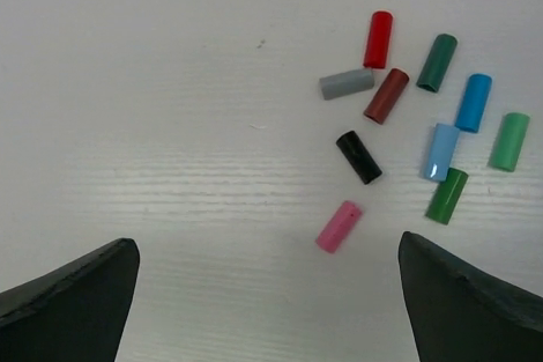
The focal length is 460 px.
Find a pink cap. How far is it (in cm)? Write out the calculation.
Location: (348, 213)
Opposite edges: (322, 249), (355, 205)
Apparent size = √((355 - 322)² + (249 - 205)²) = 55 px
True size ≈ 3.1 cm
Depth = focal length · true size / apparent size = 460 · 3.1 / 55 = 25.9 cm
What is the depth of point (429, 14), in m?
0.26
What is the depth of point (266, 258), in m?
0.27
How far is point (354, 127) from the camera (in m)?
0.27
